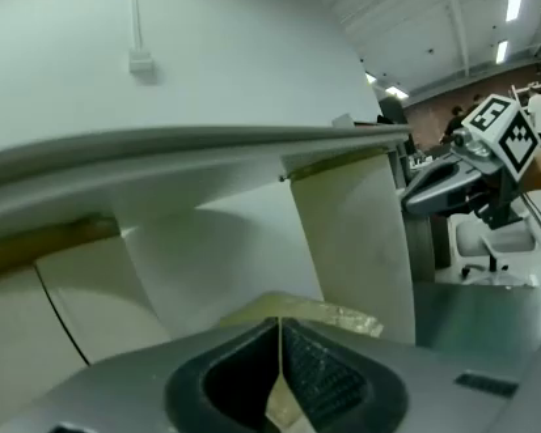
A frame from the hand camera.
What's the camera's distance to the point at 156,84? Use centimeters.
59.5 cm.
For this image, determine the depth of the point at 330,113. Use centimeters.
113.6 cm.
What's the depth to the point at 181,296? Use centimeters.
58.8 cm.
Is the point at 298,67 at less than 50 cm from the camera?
No.
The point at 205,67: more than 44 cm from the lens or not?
Yes.
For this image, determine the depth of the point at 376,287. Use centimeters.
43.8 cm.
